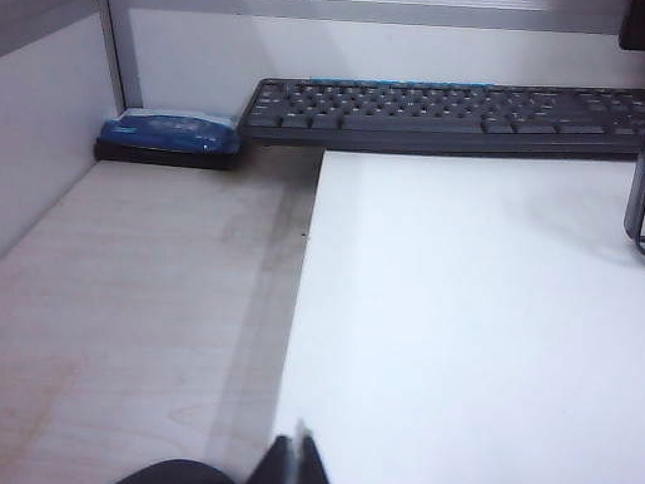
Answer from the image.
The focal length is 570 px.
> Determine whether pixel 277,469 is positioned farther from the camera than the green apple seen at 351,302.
can't see any green apple
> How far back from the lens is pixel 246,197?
47.6 centimetres
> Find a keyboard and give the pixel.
480,115
